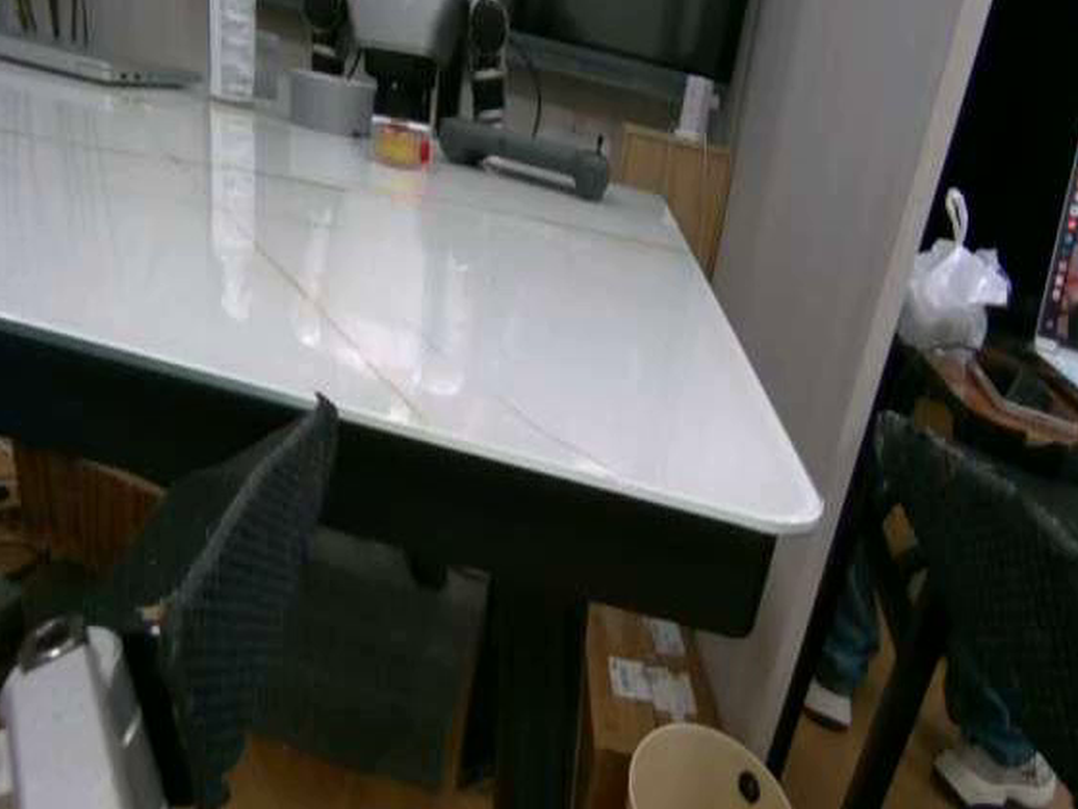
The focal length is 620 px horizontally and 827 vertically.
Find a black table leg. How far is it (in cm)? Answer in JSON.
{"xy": [538, 626], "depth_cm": 30.7}
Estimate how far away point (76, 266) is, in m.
0.274
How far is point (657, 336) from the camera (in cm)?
35.6
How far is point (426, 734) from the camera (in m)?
1.015
